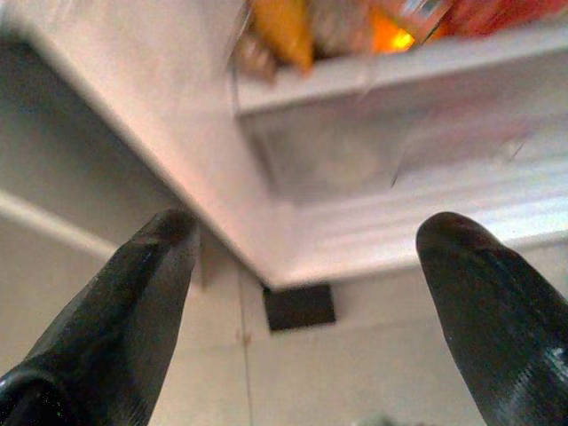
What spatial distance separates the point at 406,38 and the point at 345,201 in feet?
0.928

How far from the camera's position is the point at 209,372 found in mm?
678

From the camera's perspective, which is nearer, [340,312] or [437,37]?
[437,37]

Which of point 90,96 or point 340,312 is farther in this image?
point 340,312

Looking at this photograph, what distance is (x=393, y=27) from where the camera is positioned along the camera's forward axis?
13.32 inches

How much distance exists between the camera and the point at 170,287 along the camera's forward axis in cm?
7.9

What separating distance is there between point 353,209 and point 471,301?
0.535 meters

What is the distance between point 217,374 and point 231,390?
0.122 ft

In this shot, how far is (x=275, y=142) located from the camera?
404 millimetres

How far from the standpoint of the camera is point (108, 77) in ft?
0.559

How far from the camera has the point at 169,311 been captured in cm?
7.9

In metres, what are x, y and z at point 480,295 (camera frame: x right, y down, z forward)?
(0.039, 0.017, 0.072)

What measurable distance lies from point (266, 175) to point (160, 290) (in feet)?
1.290

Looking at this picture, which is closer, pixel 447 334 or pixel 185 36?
pixel 447 334

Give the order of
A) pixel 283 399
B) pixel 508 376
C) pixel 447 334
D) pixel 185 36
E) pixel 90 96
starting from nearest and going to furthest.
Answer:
pixel 508 376
pixel 447 334
pixel 90 96
pixel 185 36
pixel 283 399

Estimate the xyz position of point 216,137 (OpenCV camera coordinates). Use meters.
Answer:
(-0.063, -0.066, 0.321)

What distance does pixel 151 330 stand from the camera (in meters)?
0.070

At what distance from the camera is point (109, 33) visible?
0.171m

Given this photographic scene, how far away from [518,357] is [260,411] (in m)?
0.675

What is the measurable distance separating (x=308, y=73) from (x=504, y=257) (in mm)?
321

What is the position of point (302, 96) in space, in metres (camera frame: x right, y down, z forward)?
(0.014, -0.113, 0.354)

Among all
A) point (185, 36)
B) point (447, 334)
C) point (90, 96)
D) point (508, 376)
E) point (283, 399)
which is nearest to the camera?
point (508, 376)

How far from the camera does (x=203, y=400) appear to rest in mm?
660
